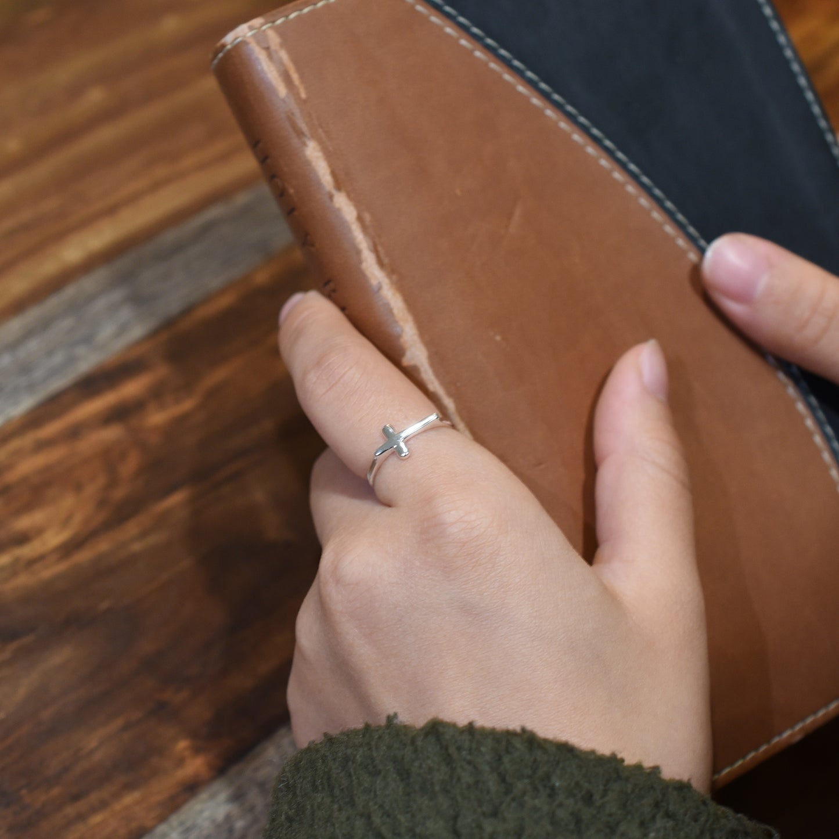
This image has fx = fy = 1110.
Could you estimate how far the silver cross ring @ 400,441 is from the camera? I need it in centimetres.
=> Approximately 22.0 centimetres.
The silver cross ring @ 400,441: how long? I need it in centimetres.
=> Best guess, 1.8 centimetres.
